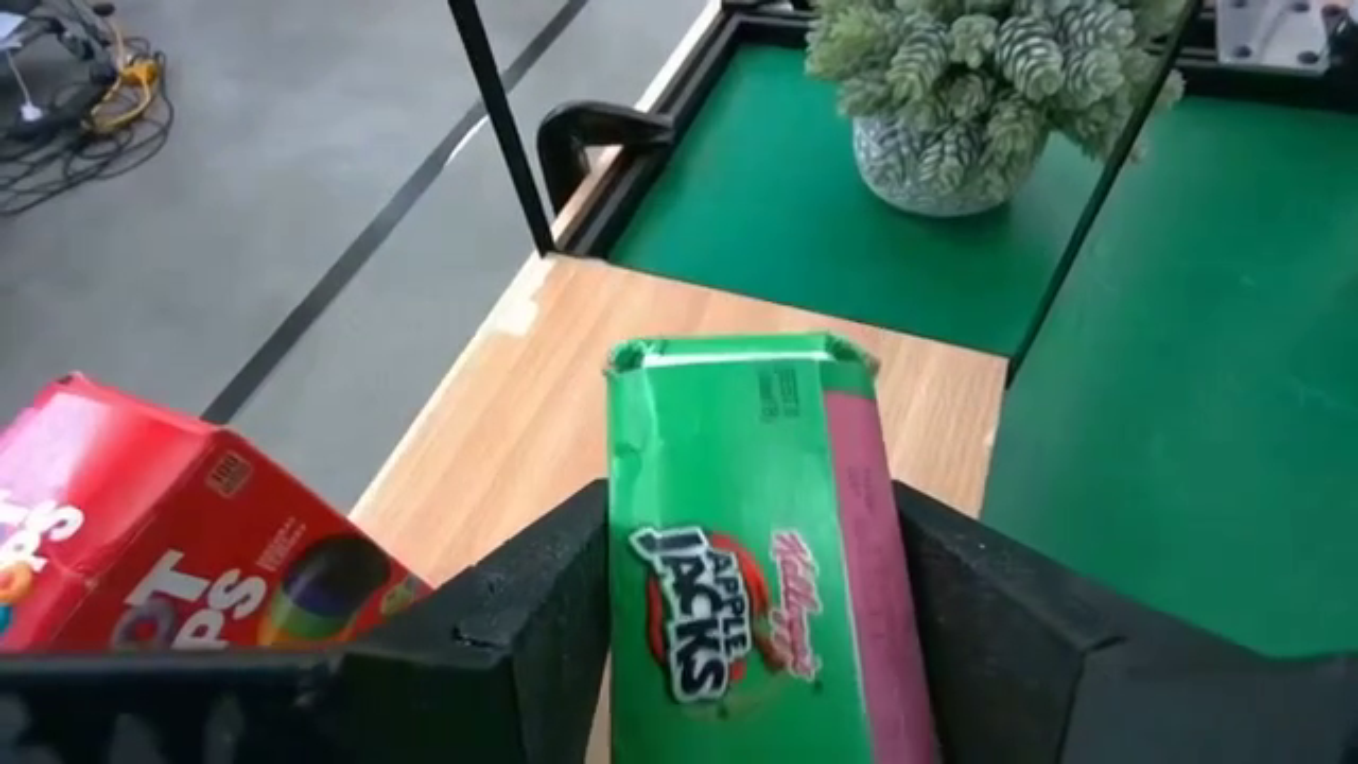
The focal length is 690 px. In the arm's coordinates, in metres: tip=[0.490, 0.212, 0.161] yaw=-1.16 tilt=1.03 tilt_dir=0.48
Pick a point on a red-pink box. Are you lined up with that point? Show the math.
Red-pink box: at (181, 540)
Where the gripper would land if lowered vertically: (748, 508)
Offset right in the image ~ -0.096 m
Offset up in the image ~ -0.002 m
Image right, in the arm's axes = (cos(yaw), sin(yaw)) = (cos(-1.16), sin(-1.16)) = (0.399, -0.917)
Image up, in the arm's axes = (-sin(yaw), cos(yaw)) = (0.917, 0.399)
Move = offset right * image right + offset up * image up = -0.096 * (0.399, -0.917) + (-0.002) * (0.917, 0.399) = (-0.040, 0.087) m
Goal = tip + move = (0.490, 0.212) + (-0.040, 0.087) = (0.450, 0.299) m
Distance to move = sqrt((-0.040)**2 + 0.087**2) = 0.096 m
Lined up (within 0.02 m)? 0.096 >= 0.02, so no
